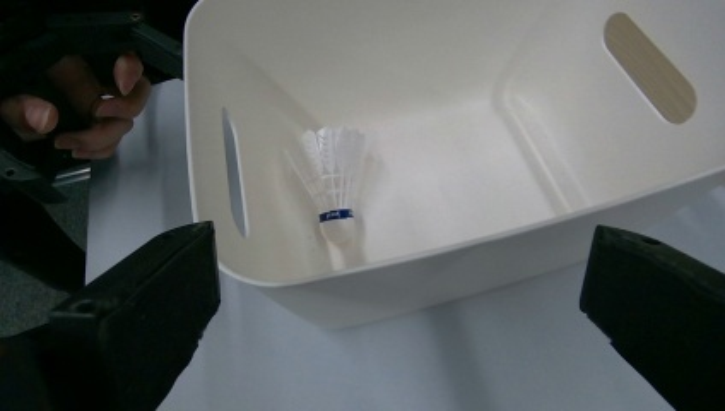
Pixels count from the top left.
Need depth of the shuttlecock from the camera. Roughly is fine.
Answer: It's 29 cm away.
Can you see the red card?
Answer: No.
